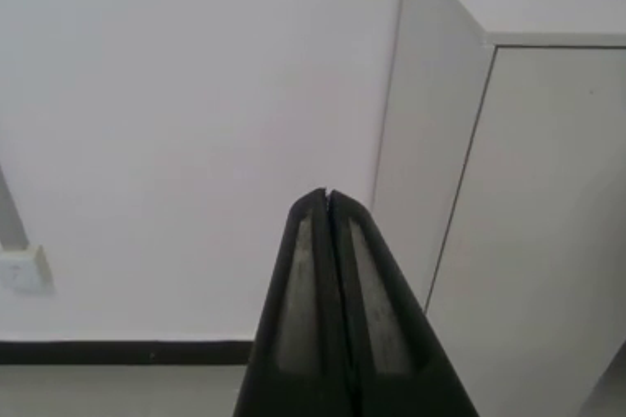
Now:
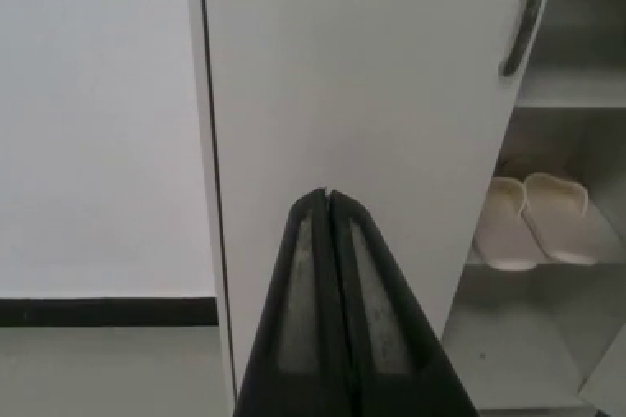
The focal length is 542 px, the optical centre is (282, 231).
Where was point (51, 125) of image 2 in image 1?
[218, 195]
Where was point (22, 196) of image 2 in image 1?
[177, 254]
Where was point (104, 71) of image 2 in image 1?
[276, 151]
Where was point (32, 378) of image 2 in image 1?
[169, 416]
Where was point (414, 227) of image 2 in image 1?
[598, 320]
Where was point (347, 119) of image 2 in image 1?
[572, 242]
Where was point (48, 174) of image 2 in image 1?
[205, 236]
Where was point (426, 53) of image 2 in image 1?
out of view
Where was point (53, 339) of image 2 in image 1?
[182, 377]
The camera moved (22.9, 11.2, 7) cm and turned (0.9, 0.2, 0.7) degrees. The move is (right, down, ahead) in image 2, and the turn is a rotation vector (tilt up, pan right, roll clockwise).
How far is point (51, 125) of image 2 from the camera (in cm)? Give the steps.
In image 1: (218, 195)
Lens distortion: small
With the camera's turn undone = (218, 195) rotated by (-0.9, -0.2, -0.7) degrees = (216, 204)
Shift in x = 216 - 51 = 165 px
Pixels from centre = 216 - 282 = -66 px
Depth = (focal length * move right - pixels from centre * move ahead) / shift = (542 * 22.9 - (-66) * 7) / 165 = (12411.8 - (-462)) / 165 = 12873.8 / 165 = 78.0 cm
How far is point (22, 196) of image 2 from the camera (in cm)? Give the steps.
In image 1: (177, 254)
Lens distortion: small
With the camera's turn undone = (177, 254) rotated by (-0.9, -0.2, -0.7) degrees = (175, 264)
Shift in x = 175 - 22 = 153 px
Pixels from centre = 175 - 282 = -107 px
Depth = (focal length * move right - pixels from centre * move ahead) / shift = (542 * 22.9 - (-107) * 7) / 153 = (12411.8 - (-749)) / 153 = 13160.8 / 153 = 86.0 cm
